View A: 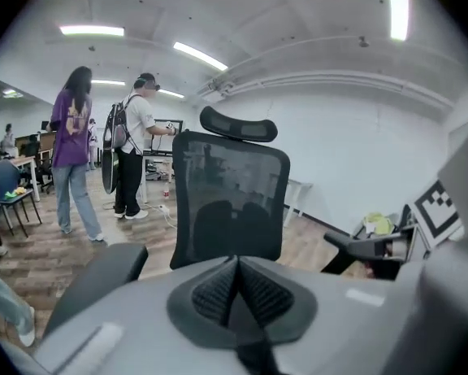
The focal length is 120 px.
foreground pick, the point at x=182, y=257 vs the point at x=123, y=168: The point at x=182, y=257.
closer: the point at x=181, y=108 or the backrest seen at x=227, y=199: The backrest seen at x=227, y=199.
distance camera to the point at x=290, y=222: 77 in.
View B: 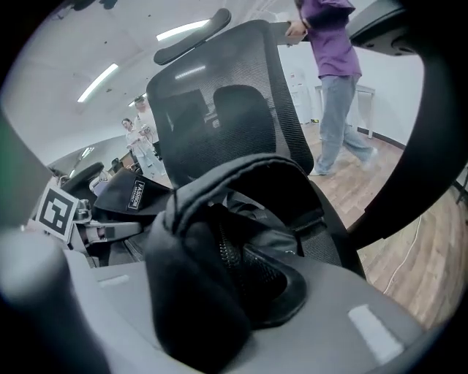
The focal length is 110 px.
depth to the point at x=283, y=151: 9 in.
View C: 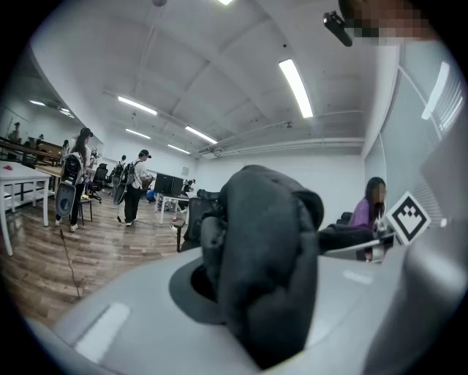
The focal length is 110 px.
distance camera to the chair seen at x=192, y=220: 53 in.
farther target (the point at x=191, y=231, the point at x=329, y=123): The point at x=329, y=123.
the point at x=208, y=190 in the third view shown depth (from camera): 226 in.
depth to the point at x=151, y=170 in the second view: 111 in.
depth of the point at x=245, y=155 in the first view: 21 in.
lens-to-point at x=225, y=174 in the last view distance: 200 in.
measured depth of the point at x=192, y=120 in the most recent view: 153 in.
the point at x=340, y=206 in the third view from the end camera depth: 73 in.
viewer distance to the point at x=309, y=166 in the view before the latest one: 10 in.
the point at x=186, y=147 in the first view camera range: 18 in.
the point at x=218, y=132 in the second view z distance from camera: 11 in.
